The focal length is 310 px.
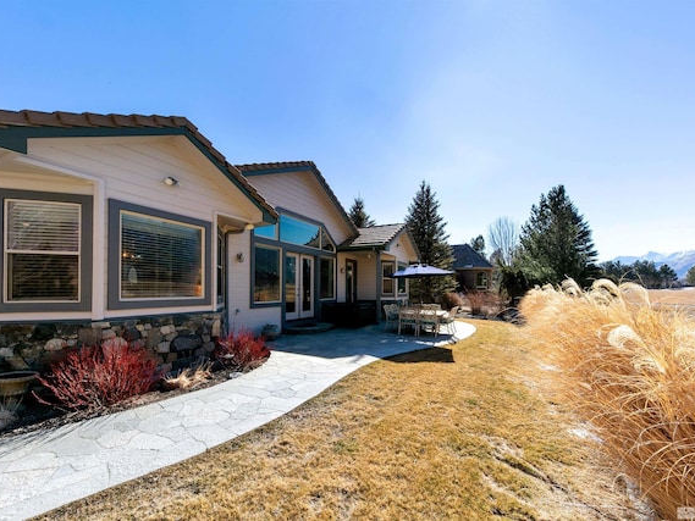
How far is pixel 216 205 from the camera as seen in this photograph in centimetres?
754

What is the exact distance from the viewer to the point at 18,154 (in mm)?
4365

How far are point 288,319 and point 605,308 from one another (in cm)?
940

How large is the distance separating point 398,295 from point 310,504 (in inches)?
648

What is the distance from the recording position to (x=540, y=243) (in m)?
22.6

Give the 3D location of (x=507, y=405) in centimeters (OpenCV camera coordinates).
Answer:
(249, 227, 499)

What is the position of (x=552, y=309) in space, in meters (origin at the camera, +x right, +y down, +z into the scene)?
(3.89, 0.93, 6.11)

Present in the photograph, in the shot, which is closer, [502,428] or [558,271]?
[502,428]

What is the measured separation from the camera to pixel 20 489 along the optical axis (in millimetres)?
2641

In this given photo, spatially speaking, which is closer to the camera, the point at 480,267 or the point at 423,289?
the point at 423,289

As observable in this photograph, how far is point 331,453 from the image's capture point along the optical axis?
343 cm

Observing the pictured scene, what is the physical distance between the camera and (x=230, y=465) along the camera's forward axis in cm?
313

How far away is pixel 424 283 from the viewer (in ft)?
68.7

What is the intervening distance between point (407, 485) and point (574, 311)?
145 inches

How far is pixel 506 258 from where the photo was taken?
4748 centimetres

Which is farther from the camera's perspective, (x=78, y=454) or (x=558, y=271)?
(x=558, y=271)

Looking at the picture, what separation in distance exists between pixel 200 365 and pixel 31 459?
326cm

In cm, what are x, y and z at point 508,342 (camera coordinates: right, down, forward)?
(523, 267, 1041)

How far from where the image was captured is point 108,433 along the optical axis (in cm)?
369

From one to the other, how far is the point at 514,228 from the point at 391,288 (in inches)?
1470

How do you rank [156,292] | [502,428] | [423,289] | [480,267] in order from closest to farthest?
[502,428] → [156,292] → [423,289] → [480,267]

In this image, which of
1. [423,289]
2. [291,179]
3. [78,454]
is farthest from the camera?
[423,289]

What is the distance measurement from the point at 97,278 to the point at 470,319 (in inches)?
668
